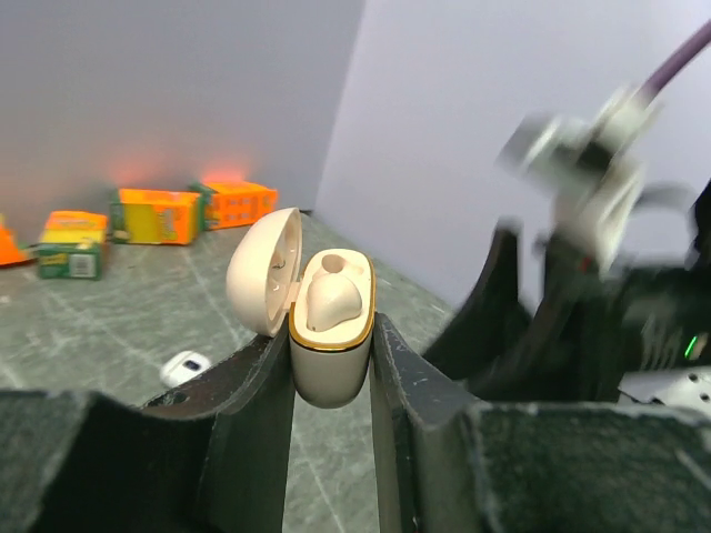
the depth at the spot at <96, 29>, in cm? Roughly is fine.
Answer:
Roughly 59 cm from the viewpoint.
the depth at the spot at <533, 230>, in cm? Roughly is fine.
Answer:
Roughly 75 cm from the viewpoint.
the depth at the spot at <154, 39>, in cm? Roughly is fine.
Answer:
Roughly 65 cm from the viewpoint.
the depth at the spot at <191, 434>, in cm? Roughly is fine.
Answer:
Roughly 4 cm from the viewpoint.
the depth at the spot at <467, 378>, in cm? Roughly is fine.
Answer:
Roughly 28 cm from the viewpoint.
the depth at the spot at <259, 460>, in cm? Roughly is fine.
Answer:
Roughly 8 cm from the viewpoint.
